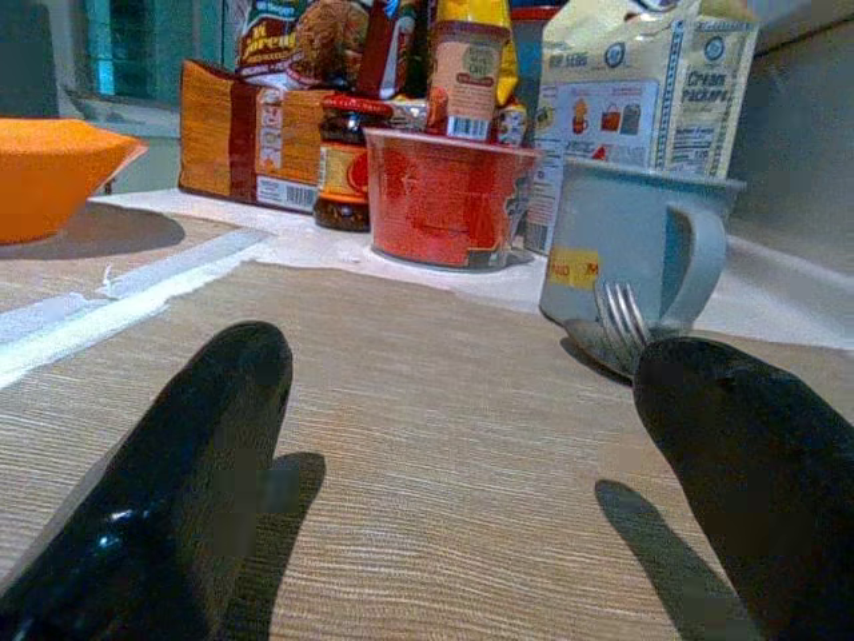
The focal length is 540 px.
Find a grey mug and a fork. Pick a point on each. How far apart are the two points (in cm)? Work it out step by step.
Grey mug: at (637, 254), depth ~ 23.0 cm
Fork: at (621, 329), depth ~ 22.1 cm
Difference across the image ~ 3.3 cm
Depth difference = 23.0 - 22.1 = 0.9 cm
Straight-line distance = sqrt(difference across the image**2 + depth difference**2) = sqrt(3.3**2 + 0.9**2) = 3.4 cm
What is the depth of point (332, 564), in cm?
10.2
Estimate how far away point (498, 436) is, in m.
0.155
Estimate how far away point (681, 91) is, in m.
0.339
